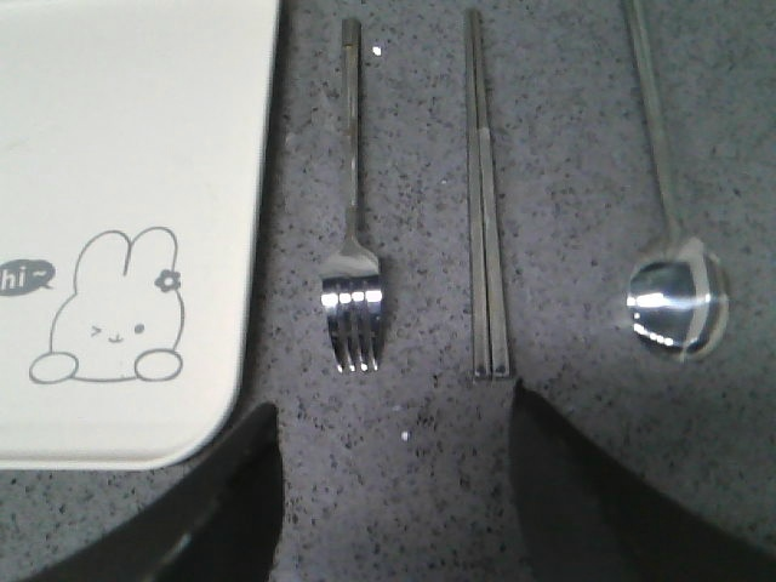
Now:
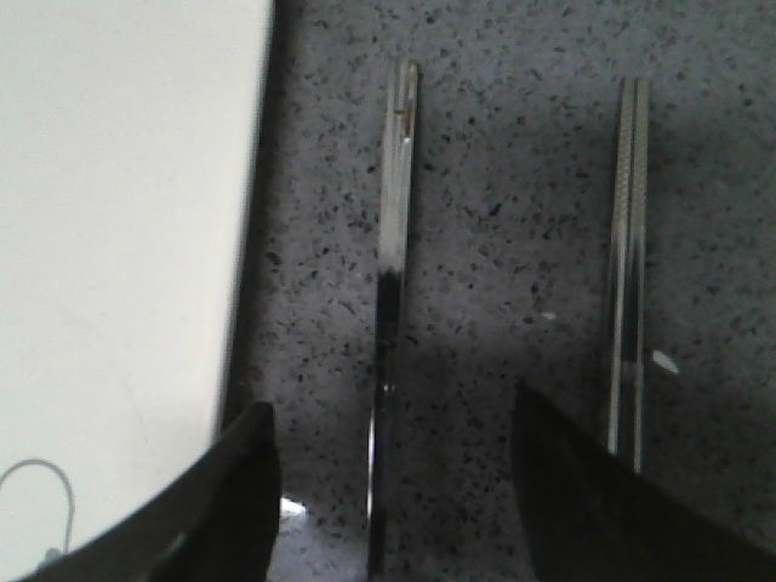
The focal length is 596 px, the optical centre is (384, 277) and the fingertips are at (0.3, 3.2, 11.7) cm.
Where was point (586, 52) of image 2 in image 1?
[446, 4]
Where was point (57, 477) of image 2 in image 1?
[169, 235]
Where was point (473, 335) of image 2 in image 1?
[399, 136]
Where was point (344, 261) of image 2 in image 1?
[325, 112]
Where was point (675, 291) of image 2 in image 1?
[505, 99]
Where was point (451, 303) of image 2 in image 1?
[386, 123]
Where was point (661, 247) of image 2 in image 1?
[494, 81]
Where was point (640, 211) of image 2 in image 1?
[481, 65]
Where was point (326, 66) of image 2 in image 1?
[310, 29]
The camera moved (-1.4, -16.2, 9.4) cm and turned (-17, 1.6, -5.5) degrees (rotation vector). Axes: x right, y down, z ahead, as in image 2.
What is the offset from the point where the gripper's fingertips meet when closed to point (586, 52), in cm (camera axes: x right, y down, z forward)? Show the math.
In image 1: (446, 4)
Lens distortion: small
Without the rotation = (446, 4) rotated by (17, -1.6, 5.5) degrees = (481, -242)
Shift in y = -242 - 52 = -294 px
Pixels from centre = -242 - 277 = -519 px
Depth = (focal length * move down - pixels from centre * move ahead) / shift = (596 * (-16.2) - (-519) * 9.4) / (-294) = (-9655.2 - (-4878.6)) / (-294) = -4776.6 / (-294) = 16.2 cm
Right of the camera = (x - centre x) * depth / focal length = (586 - 384) * 16.2 / 596 = 5.5 cm
Down from the camera = (y - centre y) * depth / focal length = (52 - 277) * 16.2 / 596 = -6.1 cm
From the fingertips = (right, down, depth) - fingertips = (5.5, -6.1, 16.2) - (0.3, 3.2, 11.7) = (5.2, -9.3, 4.5) cm
Between the fingers? no
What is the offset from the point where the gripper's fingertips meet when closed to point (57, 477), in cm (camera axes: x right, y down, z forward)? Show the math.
In image 1: (169, 235)
Lens distortion: small
Without the rotation = (169, 235) rotated by (17, -1.6, 5.5) degrees = (147, 23)
Shift in y = 23 - 477 = -454 px
Pixels from centre = 23 - 277 = -254 px
Depth = (focal length * move down - pixels from centre * move ahead) / shift = (596 * (-16.2) - (-254) * 9.4) / (-454) = (-9655.2 - (-2387.6)) / (-454) = -7267.6 / (-454) = 16.0 cm
Right of the camera = (x - centre x) * depth / focal length = (57 - 384) * 16.0 / 596 = -8.8 cm
Down from the camera = (y - centre y) * depth / focal length = (477 - 277) * 16.0 / 596 = 5.4 cm
From the fingertips = (right, down, depth) - fingertips = (-8.8, 5.4, 16.0) - (0.3, 3.2, 11.7) = (-9.1, 2.2, 4.3) cm
Between the fingers? no
